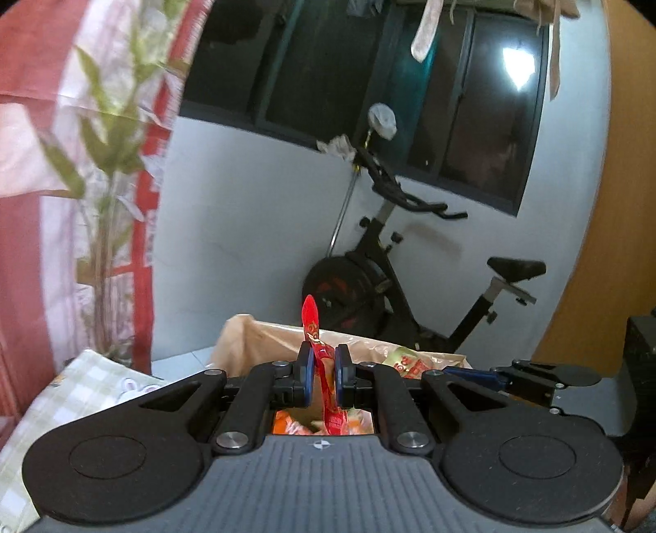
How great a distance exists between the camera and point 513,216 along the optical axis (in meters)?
1.161

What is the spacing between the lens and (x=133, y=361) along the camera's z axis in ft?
2.236

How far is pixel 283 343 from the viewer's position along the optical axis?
34.4 centimetres

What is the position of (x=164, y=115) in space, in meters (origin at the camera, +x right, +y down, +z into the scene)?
(-0.355, -0.363, 0.547)

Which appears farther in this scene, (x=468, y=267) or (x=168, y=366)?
(x=468, y=267)

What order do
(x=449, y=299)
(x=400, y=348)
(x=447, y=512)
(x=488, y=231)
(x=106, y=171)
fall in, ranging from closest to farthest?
1. (x=447, y=512)
2. (x=400, y=348)
3. (x=106, y=171)
4. (x=488, y=231)
5. (x=449, y=299)

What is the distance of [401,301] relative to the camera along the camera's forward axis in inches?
50.37

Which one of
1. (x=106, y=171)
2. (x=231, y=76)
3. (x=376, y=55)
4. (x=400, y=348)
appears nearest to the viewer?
(x=400, y=348)

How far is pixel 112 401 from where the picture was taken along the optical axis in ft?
1.228

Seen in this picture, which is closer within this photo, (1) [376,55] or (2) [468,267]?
(2) [468,267]

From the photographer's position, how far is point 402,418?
7.0 cm

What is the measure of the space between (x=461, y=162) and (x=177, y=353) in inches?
65.05

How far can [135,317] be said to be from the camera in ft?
2.160

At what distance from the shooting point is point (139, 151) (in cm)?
51.2

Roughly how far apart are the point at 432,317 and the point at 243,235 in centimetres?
97.1

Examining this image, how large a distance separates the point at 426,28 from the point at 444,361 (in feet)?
2.539

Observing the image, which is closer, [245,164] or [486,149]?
[245,164]

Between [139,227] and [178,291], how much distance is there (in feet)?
1.814

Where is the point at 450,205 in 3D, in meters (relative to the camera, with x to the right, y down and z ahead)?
(0.612, -0.349, 1.364)

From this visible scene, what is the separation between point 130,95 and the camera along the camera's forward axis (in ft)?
1.339

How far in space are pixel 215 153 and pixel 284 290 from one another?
80.6 cm

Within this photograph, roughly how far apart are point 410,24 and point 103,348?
91.18 inches

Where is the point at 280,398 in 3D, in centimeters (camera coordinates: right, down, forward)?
(-1.4, 4.0, 9.6)
